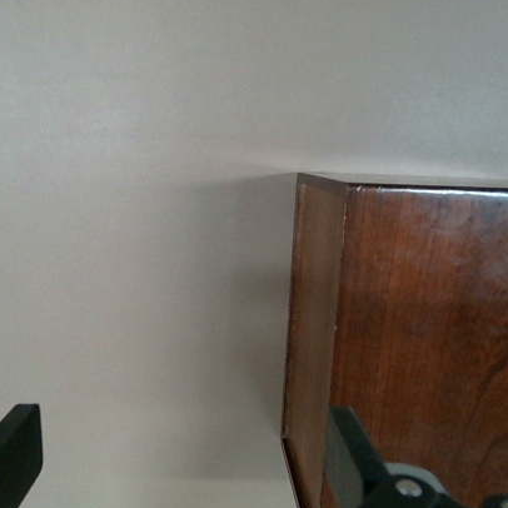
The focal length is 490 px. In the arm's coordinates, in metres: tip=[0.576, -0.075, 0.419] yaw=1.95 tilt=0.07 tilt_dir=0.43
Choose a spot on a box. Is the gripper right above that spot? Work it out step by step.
Box: pixel (473, 343)
Spot straight below the gripper: (204, 245)
Offset right in the picture ≈ 0.218 m
Offset up in the picture ≈ -0.052 m
Picture right, in the arm's axes = (cos(yaw), sin(yaw)) = (cos(1.95), sin(1.95)) = (-0.370, 0.929)
Picture up, in the arm's axes = (-sin(yaw), cos(yaw)) = (-0.929, -0.370)
Move = offset right * picture right + offset up * picture up = 0.218 * (-0.370, 0.929) + (-0.052) * (-0.929, -0.370) = (-0.032, 0.222) m
Goal = tip + move = (0.576, -0.075) + (-0.032, 0.222) = (0.544, 0.147) m
Distance to move = sqrt((-0.032)^2 + 0.222^2) = 0.224 m
Lined up (within 0.02 m)? 0.224 >= 0.02, so no
